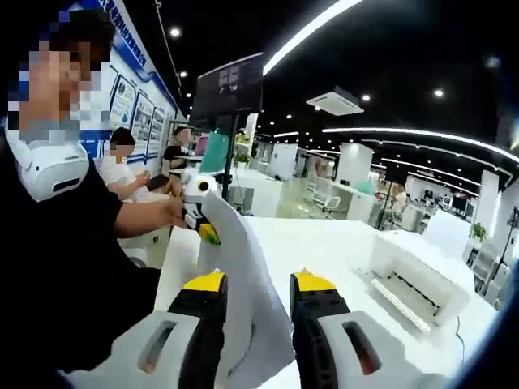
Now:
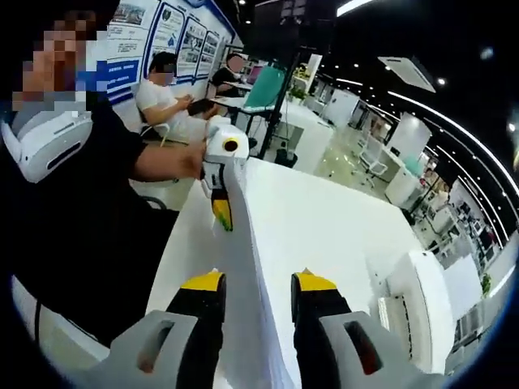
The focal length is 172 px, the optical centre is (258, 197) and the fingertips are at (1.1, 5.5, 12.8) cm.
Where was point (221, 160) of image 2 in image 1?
[198, 200]
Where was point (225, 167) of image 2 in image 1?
[201, 203]
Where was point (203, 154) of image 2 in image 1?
[182, 196]
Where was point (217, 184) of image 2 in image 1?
[199, 215]
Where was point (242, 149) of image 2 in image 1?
[213, 188]
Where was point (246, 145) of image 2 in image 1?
[216, 185]
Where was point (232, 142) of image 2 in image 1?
[204, 183]
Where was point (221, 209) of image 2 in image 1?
[207, 229]
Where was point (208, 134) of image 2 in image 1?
[183, 182]
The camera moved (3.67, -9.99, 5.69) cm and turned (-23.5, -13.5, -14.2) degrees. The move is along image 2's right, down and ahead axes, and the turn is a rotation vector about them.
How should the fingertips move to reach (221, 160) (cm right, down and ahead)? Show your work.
Same point in image 1: (198, 200)
Lens distortion: small
Without the rotation = (198, 200) rotated by (23.5, 13.5, 14.2) degrees = (248, 117)
Shift in y = 117 - 160 = -43 px
Pixels from centre = 117 - 197 = -80 px
Depth = (focal length × move down - pixels from centre × move ahead) / shift = (172 × (-9.99) - (-80) × 5.69) / (-43) = (-1718.28 - (-455.2)) / (-43) = -1263.08 / (-43) = 29.4 cm
Right of the camera ≈ -6.5 cm
Down from the camera ≈ -6.5 cm
Offset = (right, down, depth) - fingertips = (-6.5, -6.5, 29.4) - (1.1, 5.5, 12.8) = (-7.6, -12.0, 16.6) cm
Between the fingers? no
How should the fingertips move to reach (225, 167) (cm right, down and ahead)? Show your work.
Same point in image 1: (201, 203)
Lens distortion: small
Without the rotation = (201, 203) rotated by (23.5, 13.5, 14.2) degrees = (250, 121)
Shift in y = 121 - 167 = -46 px
Pixels from centre = 121 - 197 = -76 px
Depth = (focal length × move down - pixels from centre × move ahead) / shift = (172 × (-9.99) - (-76) × 5.69) / (-46) = (-1718.28 - (-432.44)) / (-46) = -1285.84 / (-46) = 28.0 cm
Right of the camera ≈ -5.6 cm
Down from the camera ≈ -5.0 cm
Offset = (right, down, depth) - fingertips = (-5.6, -5.0, 28.0) - (1.1, 5.5, 12.8) = (-6.7, -10.5, 15.2) cm
Between the fingers? no
